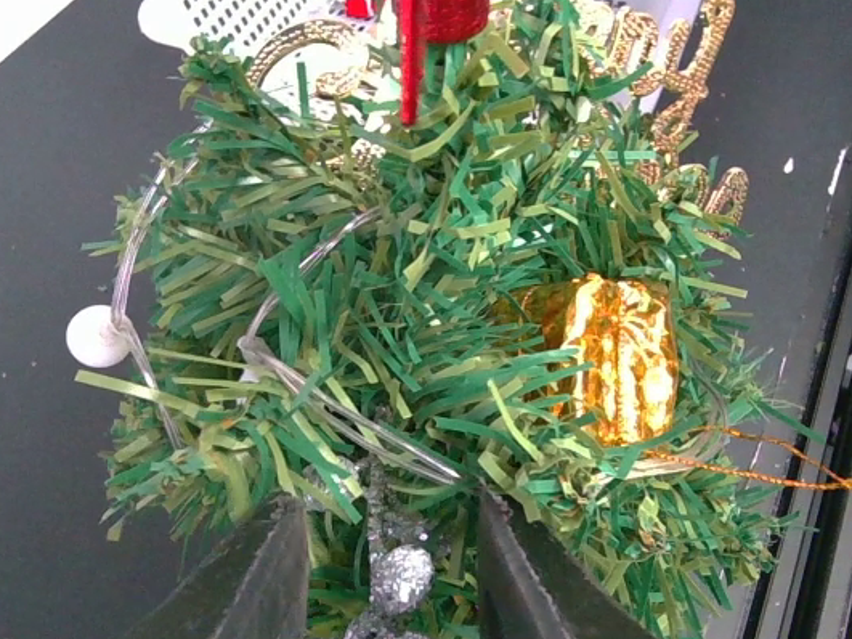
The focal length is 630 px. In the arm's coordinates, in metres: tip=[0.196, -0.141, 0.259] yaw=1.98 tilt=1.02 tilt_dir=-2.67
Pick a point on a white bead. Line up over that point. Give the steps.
White bead: pixel (97, 336)
Going straight down, the gripper lands at: (400, 533)
Gap right in the image ≈ -0.076 m
Gap up in the image ≈ 0.051 m
Image right, in the arm's axes = (cos(yaw), sin(yaw)) = (cos(1.98), sin(1.98)) = (-0.398, 0.917)
Image up, in the arm's axes = (-sin(yaw), cos(yaw)) = (-0.917, -0.398)
Move = gap right × image right + gap up × image up = -0.076 × (-0.398, 0.917) + 0.051 × (-0.917, -0.398) = (-0.017, -0.090) m
New position = tip + move = (0.196, -0.141) + (-0.017, -0.090) = (0.179, -0.231) m
Length of the move = √((-0.017)² + (-0.090)²) = 0.092 m
Lined up to begin with (within 0.02 m)? 0.092 ≥ 0.02, so no
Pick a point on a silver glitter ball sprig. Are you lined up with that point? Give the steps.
Silver glitter ball sprig: pixel (401, 580)
Going straight down, the gripper lands at: (400, 533)
Gap right in the image ≈ 0.001 m
Gap up in the image ≈ -0.007 m
Image right, in the arm's axes = (cos(yaw), sin(yaw)) = (cos(1.98), sin(1.98)) = (-0.398, 0.917)
Image up, in the arm's axes = (-sin(yaw), cos(yaw)) = (-0.917, -0.398)
Move = gap right × image right + gap up × image up = 0.001 × (-0.398, 0.917) + (-0.007) × (-0.917, -0.398) = (0.006, 0.004) m
New position = tip + move = (0.196, -0.141) + (0.006, 0.004) = (0.202, -0.137) m
Length of the move = √(0.006² + 0.004²) = 0.007 m
Lined up (within 0.02 m)? 0.007 < 0.02, so yes
